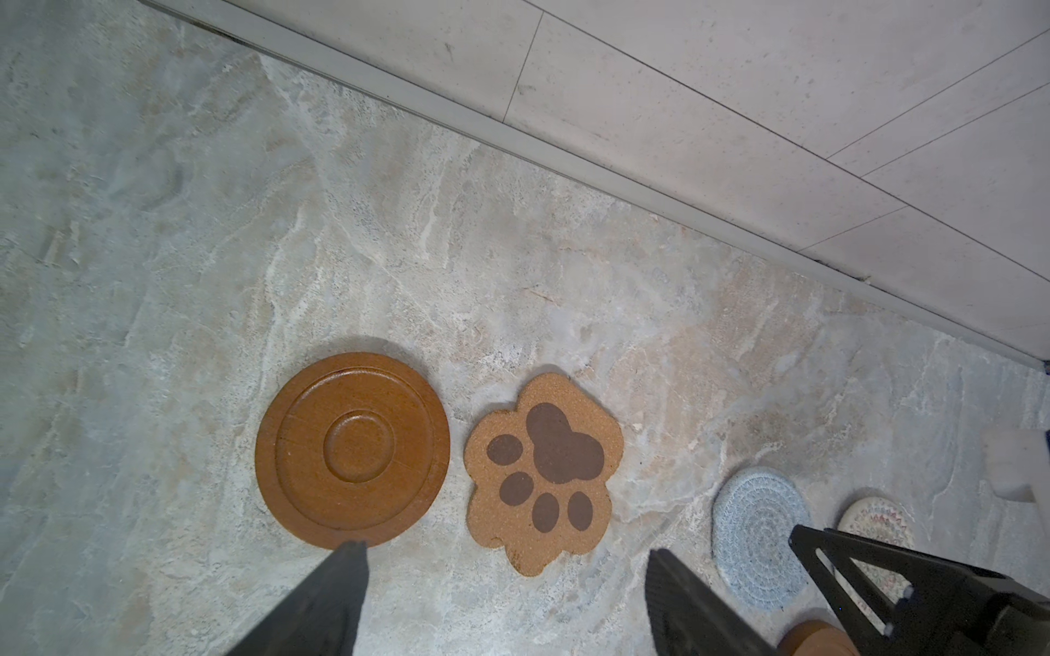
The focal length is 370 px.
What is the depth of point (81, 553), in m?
0.188
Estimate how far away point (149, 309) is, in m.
0.209
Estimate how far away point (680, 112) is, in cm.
27.2
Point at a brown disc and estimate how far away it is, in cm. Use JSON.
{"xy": [353, 449], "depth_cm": 22.5}
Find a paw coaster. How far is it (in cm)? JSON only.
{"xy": [543, 472], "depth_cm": 25.8}
